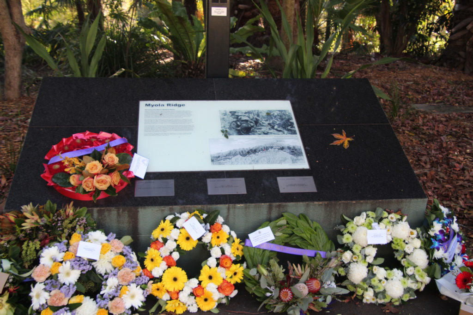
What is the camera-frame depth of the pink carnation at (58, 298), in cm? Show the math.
Edge pixels: (47, 300), (67, 300)
True span parallel to the image plane ≈ 10.3 cm
Span in the image = 67 − 47 = 20 px
Focal length ≈ 380 px
Depth = focal length × true span ÷ span in the image = 380 × 10.3 ÷ 20 = 195.7 cm
